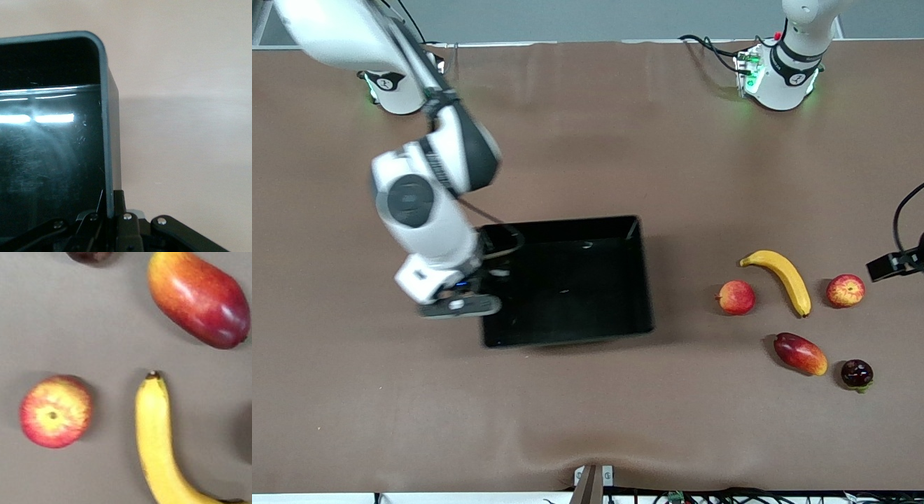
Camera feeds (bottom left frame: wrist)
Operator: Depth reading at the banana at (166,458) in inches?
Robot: It's roughly 18.2in from the lens.
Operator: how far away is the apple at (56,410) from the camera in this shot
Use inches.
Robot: The apple at (56,410) sits about 16.9in away.
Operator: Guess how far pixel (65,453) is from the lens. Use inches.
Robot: Close to 20.0in.
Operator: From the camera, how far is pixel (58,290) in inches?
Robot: Pixel (58,290) sits about 18.6in away.
